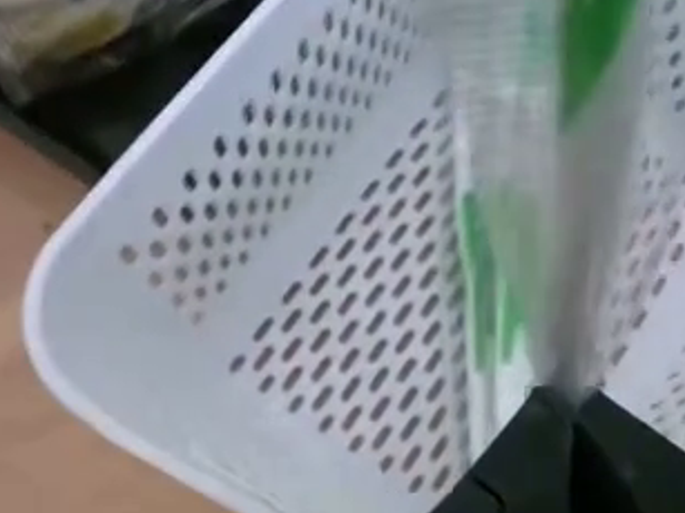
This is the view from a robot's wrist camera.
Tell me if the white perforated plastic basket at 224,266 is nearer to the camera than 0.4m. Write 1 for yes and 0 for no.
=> 1
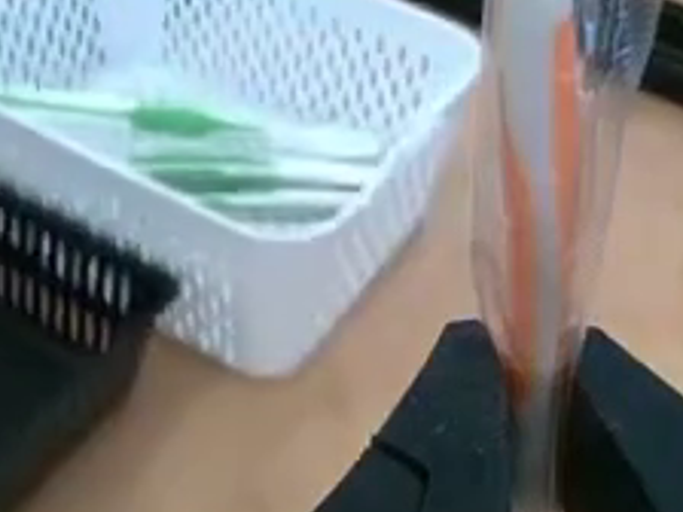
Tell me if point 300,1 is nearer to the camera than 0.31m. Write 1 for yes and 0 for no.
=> 0
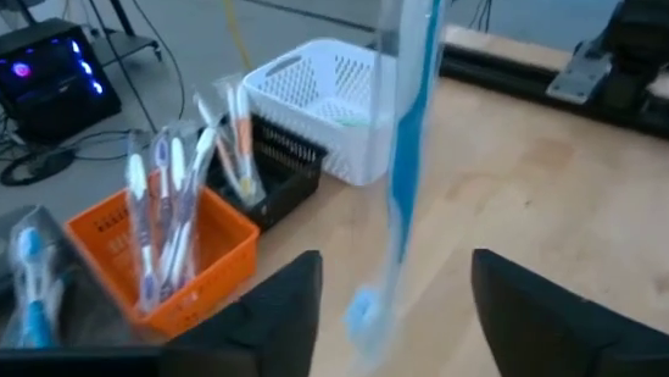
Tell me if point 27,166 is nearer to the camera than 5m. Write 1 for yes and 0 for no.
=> 1
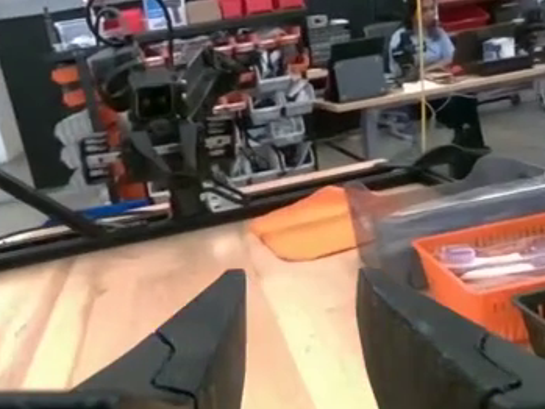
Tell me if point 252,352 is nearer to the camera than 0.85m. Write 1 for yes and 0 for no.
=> 1
